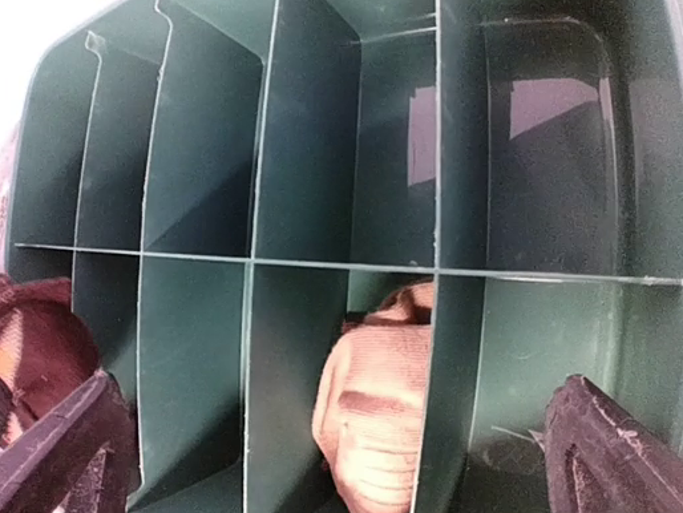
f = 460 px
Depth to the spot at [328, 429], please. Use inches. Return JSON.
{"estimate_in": 6.4}
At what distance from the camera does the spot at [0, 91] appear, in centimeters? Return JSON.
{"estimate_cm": 39.2}
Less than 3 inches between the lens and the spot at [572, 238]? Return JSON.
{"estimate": false}
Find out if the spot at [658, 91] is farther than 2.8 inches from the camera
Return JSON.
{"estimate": true}
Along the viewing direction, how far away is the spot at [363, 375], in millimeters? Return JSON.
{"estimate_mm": 149}
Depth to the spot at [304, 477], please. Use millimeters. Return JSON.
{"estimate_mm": 166}
